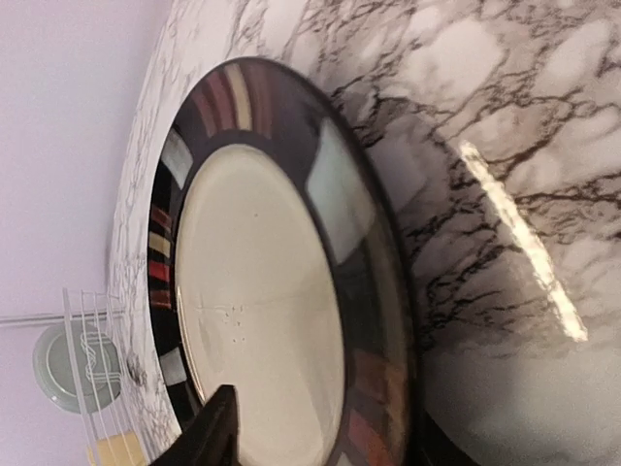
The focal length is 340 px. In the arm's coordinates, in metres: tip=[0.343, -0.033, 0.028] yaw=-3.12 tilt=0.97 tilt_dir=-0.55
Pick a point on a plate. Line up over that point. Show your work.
Plate: pixel (281, 298)
Spot straight below the gripper: (330, 389)
Gap right in the image ≈ -0.027 m
Gap up in the image ≈ 0.027 m
Image right, in the arm's axes = (cos(yaw), sin(yaw)) = (cos(-3.12), sin(-3.12)) = (-1.000, -0.022)
Image up, in the arm's axes = (-sin(yaw), cos(yaw)) = (0.022, -1.000)
Move = gap right × image right + gap up × image up = -0.027 × (-1.000, -0.022) + 0.027 × (0.022, -1.000) = (0.028, -0.026) m
New position = tip + move = (0.343, -0.033) + (0.028, -0.026) = (0.371, -0.059) m
Distance to move = √(0.028² + (-0.026)²) = 0.038 m
Lined up before moving (within 0.02 m)? 0.038 ≥ 0.02, so no
